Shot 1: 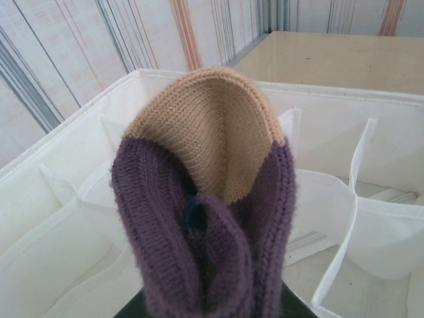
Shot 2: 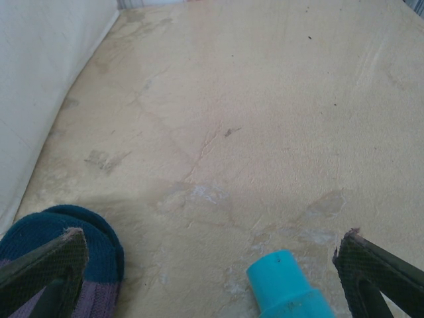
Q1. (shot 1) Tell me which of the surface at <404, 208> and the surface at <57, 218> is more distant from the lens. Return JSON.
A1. {"estimate": "surface at <57, 218>"}

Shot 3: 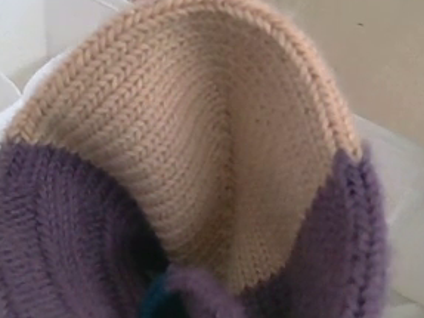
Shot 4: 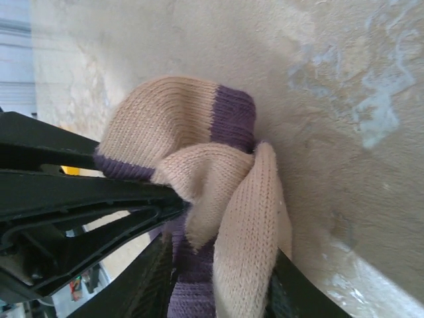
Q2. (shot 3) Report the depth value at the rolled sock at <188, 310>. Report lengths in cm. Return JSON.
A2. {"estimate_cm": 7.3}

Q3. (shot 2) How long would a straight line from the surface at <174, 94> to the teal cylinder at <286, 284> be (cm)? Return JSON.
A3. {"estimate_cm": 18.2}

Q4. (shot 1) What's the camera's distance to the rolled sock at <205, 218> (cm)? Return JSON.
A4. {"estimate_cm": 7.7}

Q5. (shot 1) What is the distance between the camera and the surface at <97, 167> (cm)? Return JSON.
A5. {"estimate_cm": 27.6}

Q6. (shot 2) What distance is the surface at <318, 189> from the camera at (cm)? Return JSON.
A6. {"estimate_cm": 17.0}

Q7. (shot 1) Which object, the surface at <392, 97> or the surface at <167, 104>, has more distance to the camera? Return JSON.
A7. {"estimate": "surface at <392, 97>"}

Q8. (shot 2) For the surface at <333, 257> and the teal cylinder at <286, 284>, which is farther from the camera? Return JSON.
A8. {"estimate": "surface at <333, 257>"}

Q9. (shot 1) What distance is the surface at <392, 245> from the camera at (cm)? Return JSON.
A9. {"estimate_cm": 17.2}

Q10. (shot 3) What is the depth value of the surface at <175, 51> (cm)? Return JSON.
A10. {"estimate_cm": 7.1}

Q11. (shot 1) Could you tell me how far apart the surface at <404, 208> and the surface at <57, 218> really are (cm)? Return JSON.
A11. {"estimate_cm": 23.6}

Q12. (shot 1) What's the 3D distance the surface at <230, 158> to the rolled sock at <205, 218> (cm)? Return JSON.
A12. {"estimate_cm": 2.1}

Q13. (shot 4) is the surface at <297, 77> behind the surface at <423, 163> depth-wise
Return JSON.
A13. {"estimate": true}

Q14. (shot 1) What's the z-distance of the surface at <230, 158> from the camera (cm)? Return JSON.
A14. {"estimate_cm": 8.4}

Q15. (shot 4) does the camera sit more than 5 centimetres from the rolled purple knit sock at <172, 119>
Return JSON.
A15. {"estimate": true}

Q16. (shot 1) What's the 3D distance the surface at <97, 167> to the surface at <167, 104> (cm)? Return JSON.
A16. {"estimate_cm": 23.5}

